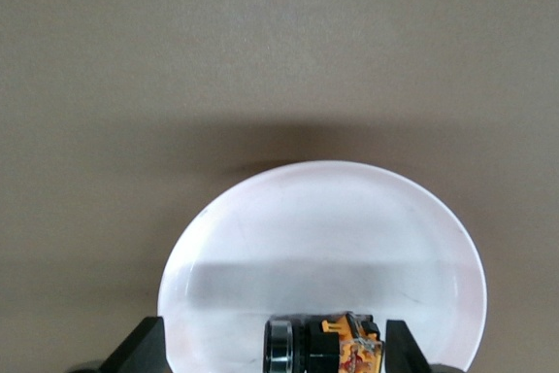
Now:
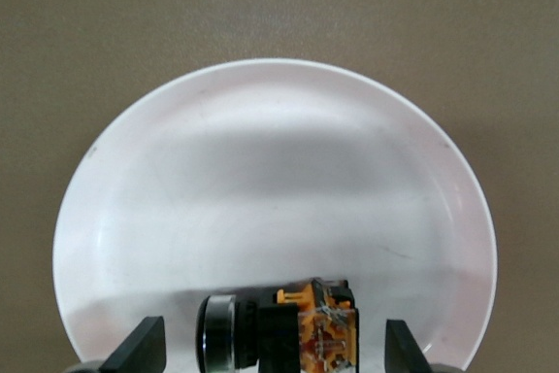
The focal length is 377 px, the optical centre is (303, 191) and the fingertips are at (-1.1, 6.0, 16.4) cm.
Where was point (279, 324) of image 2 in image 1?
[325, 348]
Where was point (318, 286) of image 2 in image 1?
[351, 319]
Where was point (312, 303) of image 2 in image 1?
[349, 334]
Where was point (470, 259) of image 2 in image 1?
[466, 306]
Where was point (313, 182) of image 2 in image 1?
[354, 242]
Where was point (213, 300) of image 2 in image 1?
[275, 324]
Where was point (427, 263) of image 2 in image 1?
[433, 306]
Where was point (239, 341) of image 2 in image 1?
[295, 358]
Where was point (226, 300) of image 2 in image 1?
[284, 325]
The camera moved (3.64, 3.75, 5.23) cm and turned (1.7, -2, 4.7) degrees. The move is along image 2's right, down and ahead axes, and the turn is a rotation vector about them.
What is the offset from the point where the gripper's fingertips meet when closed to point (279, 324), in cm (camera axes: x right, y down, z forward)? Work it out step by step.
Same point in image 1: (325, 348)
Lens distortion: small
With the camera's turn undone = (325, 348) rotated by (-1.7, 2, -4.7) degrees = (352, 359)
Shift in x = 352 − 279 = 73 px
Pixels from centre = 352 − 303 = 49 px
Depth = (focal length × move right − pixels from centre × move ahead) ÷ shift = (377 × 3.64 − 49 × 5.23) ÷ 73 = (1372.28 − 256.27) ÷ 73 = 1116.01 ÷ 73 = 15.3 cm
Right of the camera = (x − centre x) × depth ÷ focal length = (279 − 303) × 15.3 ÷ 377 = -1.0 cm
Down from the camera = (y − centre y) × depth ÷ focal length = (324 − 191) × 15.3 ÷ 377 = 5.4 cm
Offset = (right, down, depth) − fingertips = (-1.0, 5.4, 15.3) − (-1.1, 6.0, 16.4) = (0.1, -0.6, -1.1) cm
Is that point where the fingertips would close? yes
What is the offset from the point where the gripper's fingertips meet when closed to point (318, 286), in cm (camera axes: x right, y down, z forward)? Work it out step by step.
Same point in image 1: (351, 319)
Lens distortion: small
With the camera's turn undone = (351, 319) rotated by (-1.7, 2, -4.7) degrees = (376, 327)
Shift in x = 376 − 318 = 58 px
Pixels from centre = 376 − 303 = 73 px
Depth = (focal length × move right − pixels from centre × move ahead) ÷ shift = (377 × 3.64 − 73 × 5.23) ÷ 58 = (1372.28 − 381.79) ÷ 58 = 990.49 ÷ 58 = 17.1 cm
Right of the camera = (x − centre x) × depth ÷ focal length = (318 − 303) × 17.1 ÷ 377 = 0.7 cm
Down from the camera = (y − centre y) × depth ÷ focal length = (286 − 191) × 17.1 ÷ 377 = 4.3 cm
Offset = (right, down, depth) − fingertips = (0.7, 4.3, 17.1) − (-1.1, 6.0, 16.4) = (1.8, -1.7, 0.7) cm
Is that point where the fingertips would close? maybe
